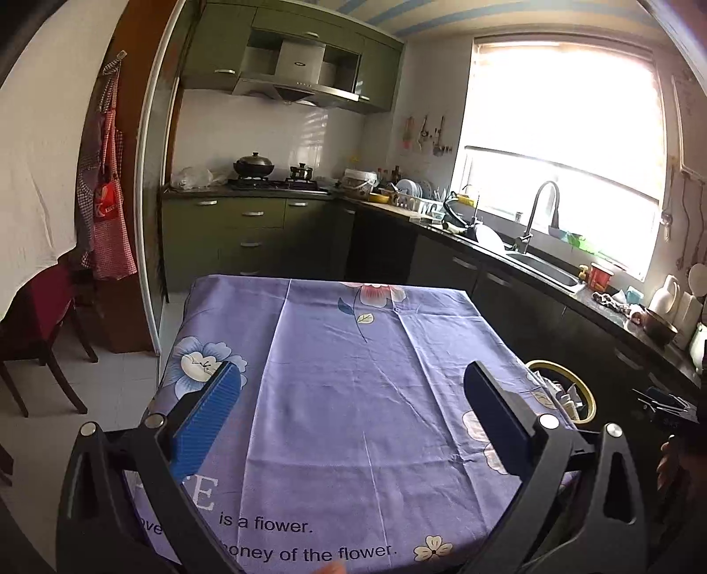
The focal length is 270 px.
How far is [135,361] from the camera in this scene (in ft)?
3.528

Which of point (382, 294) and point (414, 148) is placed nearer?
point (382, 294)

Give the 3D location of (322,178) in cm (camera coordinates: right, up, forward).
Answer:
(-26.2, 100.7, 232.3)

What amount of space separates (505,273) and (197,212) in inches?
69.00

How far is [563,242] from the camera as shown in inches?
44.30

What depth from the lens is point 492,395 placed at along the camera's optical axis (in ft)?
0.267

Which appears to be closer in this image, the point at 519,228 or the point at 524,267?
the point at 524,267

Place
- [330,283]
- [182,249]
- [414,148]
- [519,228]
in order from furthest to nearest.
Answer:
[414,148] > [182,249] > [519,228] > [330,283]

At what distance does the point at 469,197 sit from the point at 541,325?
1.110 m

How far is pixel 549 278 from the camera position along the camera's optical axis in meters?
0.839

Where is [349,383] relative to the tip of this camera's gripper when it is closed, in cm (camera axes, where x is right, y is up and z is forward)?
(-0.2, -9.9, 24.2)

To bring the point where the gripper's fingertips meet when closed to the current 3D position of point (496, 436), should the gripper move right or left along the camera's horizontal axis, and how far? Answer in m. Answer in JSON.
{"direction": "right", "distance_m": 0.051}

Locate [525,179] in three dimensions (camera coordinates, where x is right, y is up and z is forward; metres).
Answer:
(1.080, 0.683, 1.331)

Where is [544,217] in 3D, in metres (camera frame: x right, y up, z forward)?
(1.114, 0.418, 1.242)

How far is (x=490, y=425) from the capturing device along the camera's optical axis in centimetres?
8.0

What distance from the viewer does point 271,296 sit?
54.3cm

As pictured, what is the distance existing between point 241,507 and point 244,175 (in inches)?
80.35

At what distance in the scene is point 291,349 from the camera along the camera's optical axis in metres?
0.419

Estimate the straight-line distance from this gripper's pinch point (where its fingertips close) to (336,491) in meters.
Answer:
0.190

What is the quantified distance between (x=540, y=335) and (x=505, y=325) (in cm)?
16.0

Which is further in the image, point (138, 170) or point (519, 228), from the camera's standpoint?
point (519, 228)

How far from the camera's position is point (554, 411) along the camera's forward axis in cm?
33.5

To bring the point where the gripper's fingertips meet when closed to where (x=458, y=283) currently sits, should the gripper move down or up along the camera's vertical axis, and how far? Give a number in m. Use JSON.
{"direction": "up", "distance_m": 0.060}

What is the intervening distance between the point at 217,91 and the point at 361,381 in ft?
7.708

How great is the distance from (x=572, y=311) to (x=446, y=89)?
184.1 cm

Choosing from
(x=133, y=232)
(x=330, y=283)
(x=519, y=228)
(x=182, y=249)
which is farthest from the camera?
(x=182, y=249)

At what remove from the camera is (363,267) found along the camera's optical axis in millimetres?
1779
